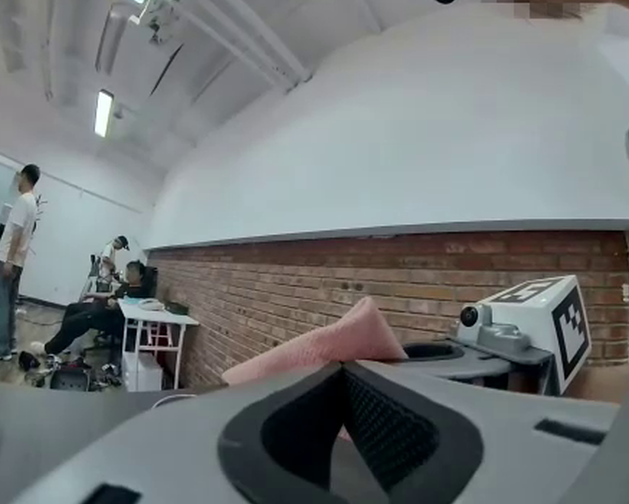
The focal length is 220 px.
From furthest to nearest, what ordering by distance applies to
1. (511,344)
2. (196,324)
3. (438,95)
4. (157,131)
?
(157,131) > (196,324) > (438,95) > (511,344)

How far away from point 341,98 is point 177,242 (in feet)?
7.265

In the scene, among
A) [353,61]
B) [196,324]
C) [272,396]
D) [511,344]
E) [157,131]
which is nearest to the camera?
[272,396]

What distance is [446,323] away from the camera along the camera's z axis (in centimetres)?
69.2

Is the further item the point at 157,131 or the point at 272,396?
the point at 157,131

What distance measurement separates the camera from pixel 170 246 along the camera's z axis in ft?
8.340

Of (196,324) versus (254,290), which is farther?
(196,324)

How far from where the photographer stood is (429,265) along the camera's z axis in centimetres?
78.5

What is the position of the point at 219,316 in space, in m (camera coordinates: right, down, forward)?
(-0.744, 0.494, 1.609)

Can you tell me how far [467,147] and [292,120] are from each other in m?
1.237

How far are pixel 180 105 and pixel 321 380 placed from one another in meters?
3.660

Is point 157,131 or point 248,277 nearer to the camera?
point 248,277

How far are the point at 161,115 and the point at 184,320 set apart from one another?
299.1 centimetres

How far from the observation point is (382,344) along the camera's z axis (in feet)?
0.395

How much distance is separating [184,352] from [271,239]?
61.49 inches

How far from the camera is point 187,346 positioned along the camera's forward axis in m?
1.856

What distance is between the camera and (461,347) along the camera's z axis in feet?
0.465

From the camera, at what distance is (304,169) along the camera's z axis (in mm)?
1208

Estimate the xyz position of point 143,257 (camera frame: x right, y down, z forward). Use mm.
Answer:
(-3355, 90, 3737)

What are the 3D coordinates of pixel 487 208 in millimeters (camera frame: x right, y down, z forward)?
(562, -148, 581)

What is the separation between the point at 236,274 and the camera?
1.595 metres

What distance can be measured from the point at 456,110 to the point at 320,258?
3.149 ft

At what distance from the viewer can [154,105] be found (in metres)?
2.433
